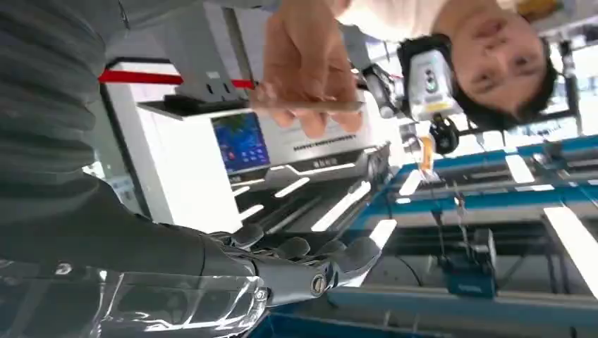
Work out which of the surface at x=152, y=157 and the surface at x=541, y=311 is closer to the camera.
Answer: surface at x=541, y=311
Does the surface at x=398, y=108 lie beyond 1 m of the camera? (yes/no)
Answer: yes
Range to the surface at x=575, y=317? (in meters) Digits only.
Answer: 1.65
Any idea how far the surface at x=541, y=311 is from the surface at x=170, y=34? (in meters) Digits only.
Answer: 2.40
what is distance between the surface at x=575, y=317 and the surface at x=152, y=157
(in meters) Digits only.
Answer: 3.26
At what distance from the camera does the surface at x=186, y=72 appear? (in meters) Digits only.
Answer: 1.26
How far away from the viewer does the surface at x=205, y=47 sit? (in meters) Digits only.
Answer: 1.30
